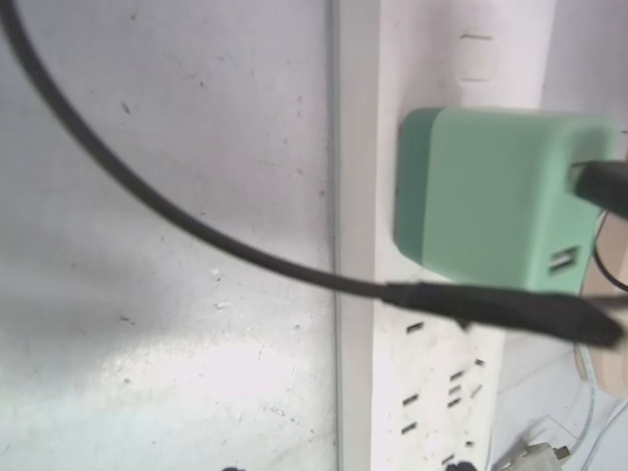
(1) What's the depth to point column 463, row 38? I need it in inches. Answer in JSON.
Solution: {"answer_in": 4.7}
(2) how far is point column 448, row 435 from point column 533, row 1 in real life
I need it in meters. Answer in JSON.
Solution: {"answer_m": 0.161}
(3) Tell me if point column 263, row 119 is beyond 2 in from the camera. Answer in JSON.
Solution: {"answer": true}
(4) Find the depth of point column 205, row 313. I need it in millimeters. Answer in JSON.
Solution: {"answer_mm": 126}
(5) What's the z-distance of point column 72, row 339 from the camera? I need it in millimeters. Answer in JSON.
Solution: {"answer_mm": 107}
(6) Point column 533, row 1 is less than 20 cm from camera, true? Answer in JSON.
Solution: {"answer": true}
